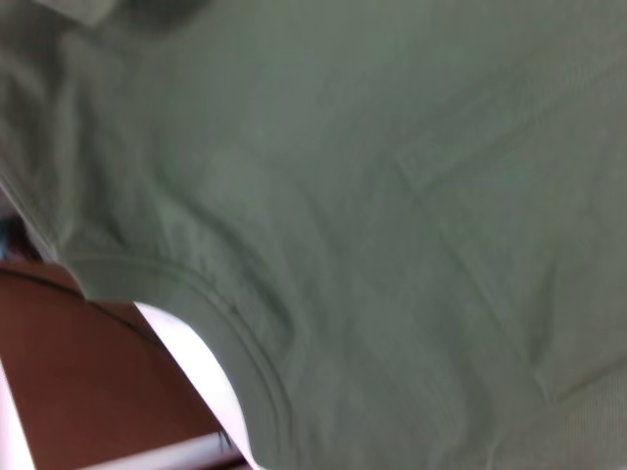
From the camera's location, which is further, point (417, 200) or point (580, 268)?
point (417, 200)

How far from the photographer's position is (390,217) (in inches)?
9.95

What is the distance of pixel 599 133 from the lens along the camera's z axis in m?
0.208

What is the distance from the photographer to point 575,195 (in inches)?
8.34

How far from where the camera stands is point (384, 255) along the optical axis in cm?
25.2

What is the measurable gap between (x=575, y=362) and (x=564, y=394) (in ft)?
0.040

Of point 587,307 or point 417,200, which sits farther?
point 417,200

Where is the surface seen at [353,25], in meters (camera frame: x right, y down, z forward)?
(0.015, -0.095, 0.269)

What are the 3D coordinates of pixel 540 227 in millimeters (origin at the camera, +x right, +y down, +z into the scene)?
(81, -3, 219)

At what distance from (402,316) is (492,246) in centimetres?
4.7

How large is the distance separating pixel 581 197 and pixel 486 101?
5.2cm

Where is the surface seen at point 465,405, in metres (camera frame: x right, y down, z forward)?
(0.056, 0.065, 0.229)

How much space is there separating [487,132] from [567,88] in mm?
32

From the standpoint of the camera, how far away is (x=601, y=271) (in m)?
0.205

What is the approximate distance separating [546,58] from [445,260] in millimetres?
84

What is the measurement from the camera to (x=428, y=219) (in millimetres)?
244

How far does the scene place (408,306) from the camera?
0.244m

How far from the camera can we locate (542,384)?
0.216 m

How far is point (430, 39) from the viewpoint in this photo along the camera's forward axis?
0.809 ft
